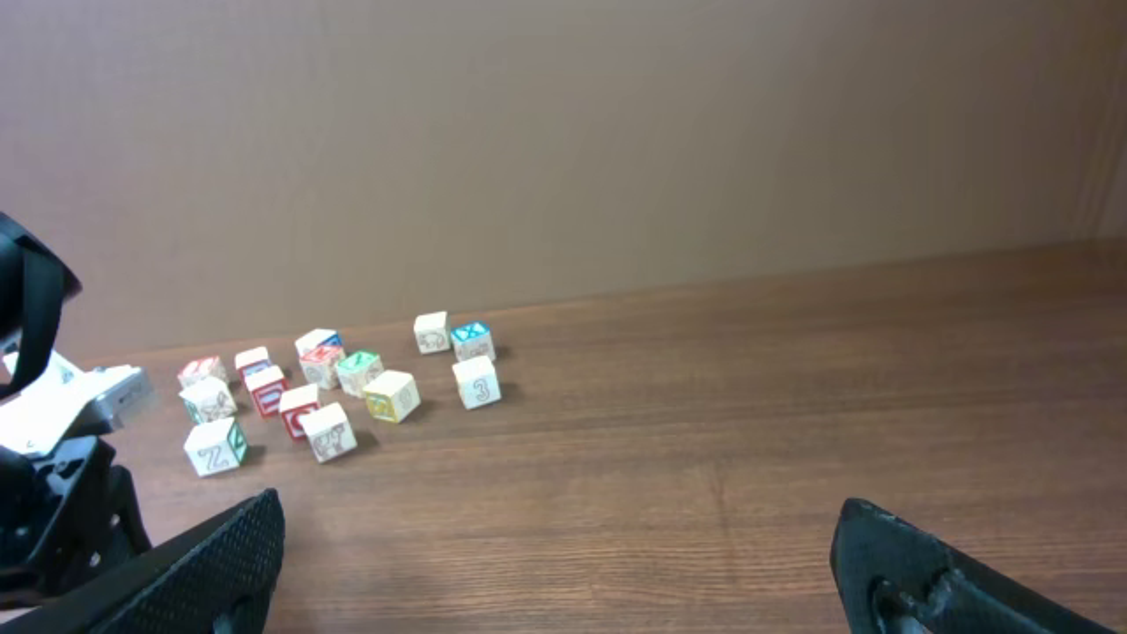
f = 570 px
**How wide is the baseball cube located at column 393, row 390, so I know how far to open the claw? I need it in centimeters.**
Approx. 4.2 cm

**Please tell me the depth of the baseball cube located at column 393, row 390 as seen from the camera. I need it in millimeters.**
Approx. 462 mm

